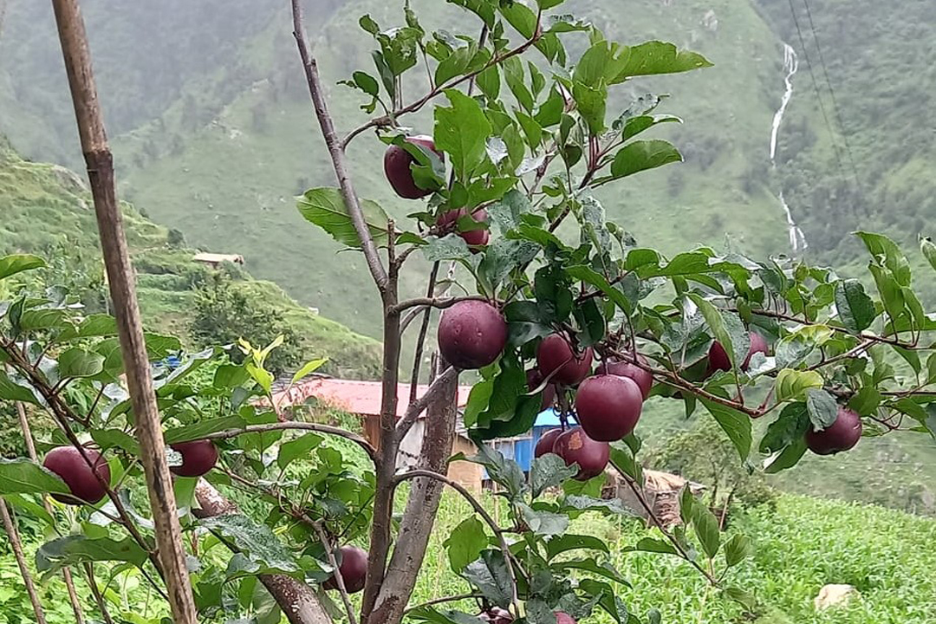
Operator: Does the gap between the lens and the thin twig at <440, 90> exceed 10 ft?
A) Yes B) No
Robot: B)
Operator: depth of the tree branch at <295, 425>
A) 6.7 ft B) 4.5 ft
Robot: B)
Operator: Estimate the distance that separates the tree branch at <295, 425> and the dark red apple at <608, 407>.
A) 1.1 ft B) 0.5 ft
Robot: A)
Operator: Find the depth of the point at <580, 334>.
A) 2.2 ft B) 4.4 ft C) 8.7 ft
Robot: B)
